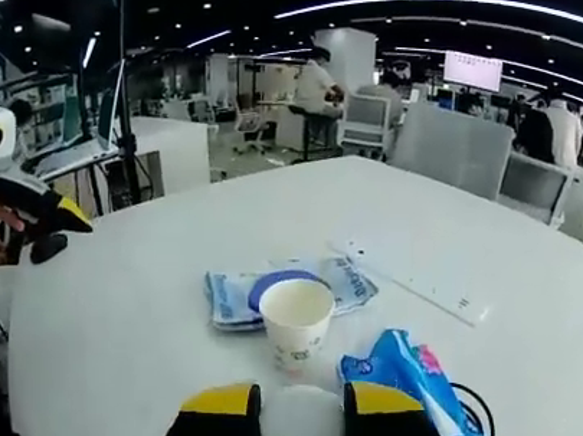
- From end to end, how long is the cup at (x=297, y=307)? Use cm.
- 10.5 cm
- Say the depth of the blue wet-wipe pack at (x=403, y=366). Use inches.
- 9.6 in
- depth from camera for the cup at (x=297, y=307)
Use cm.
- 31.6 cm
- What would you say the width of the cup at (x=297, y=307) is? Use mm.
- 60 mm
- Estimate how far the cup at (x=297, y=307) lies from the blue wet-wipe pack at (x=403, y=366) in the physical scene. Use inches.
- 5.0 in
